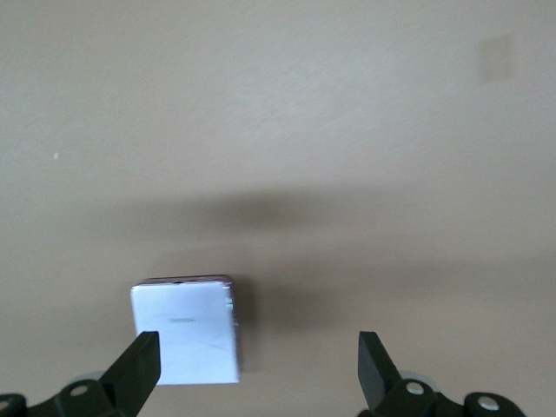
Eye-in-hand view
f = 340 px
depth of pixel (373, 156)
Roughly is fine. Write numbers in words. two hundred forty-nine millimetres
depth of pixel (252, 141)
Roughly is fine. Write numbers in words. two hundred forty-seven millimetres
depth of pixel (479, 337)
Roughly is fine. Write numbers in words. two hundred seventy-four millimetres
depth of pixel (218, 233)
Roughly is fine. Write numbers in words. two hundred sixty millimetres
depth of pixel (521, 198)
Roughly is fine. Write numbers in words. two hundred fifty-four millimetres
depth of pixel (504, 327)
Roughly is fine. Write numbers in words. two hundred seventy-two millimetres
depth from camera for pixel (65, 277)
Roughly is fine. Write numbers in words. two hundred sixty-six millimetres
